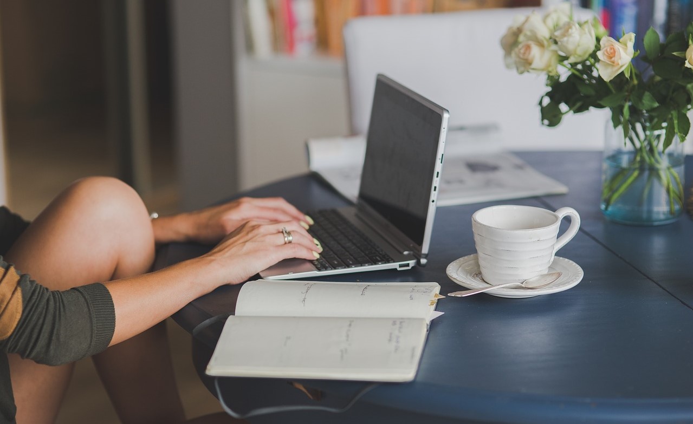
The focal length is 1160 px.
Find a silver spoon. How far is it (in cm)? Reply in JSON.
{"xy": [525, 283], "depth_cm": 123.3}
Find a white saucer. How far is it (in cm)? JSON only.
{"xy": [474, 280], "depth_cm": 125.9}
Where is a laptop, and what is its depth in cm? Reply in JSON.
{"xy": [383, 192], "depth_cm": 145.1}
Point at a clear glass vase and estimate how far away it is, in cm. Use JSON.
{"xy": [641, 175], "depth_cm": 143.7}
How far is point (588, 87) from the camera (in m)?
1.383
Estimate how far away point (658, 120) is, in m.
1.354
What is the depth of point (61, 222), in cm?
139.6
